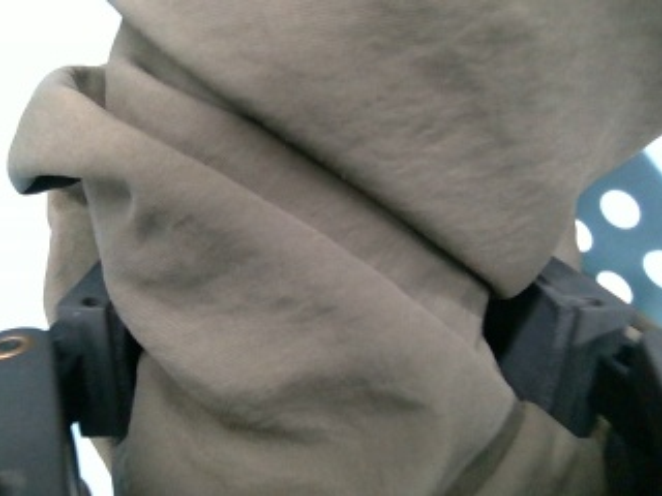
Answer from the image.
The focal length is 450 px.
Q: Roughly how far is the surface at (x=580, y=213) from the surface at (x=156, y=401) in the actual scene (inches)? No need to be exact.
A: 4 inches.
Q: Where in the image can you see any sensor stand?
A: Sensor stand not visible.
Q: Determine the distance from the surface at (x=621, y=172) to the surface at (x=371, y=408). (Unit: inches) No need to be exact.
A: 3 inches.
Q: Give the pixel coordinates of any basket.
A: No basket in this image.
